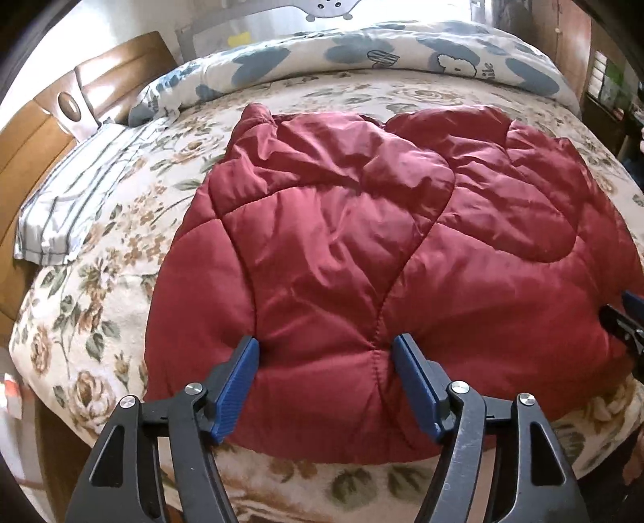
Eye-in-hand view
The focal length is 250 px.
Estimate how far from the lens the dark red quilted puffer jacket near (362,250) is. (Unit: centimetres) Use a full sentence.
The picture puts the dark red quilted puffer jacket near (362,250) at a depth of 15.2 cm.
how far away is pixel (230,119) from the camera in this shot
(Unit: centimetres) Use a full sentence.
Along the camera's viewing axis, pixel (230,119) is 62.2 cm out.
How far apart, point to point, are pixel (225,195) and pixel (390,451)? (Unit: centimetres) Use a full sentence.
Pixel (390,451) lies at a distance from pixel (225,195) of about 21.4 cm.
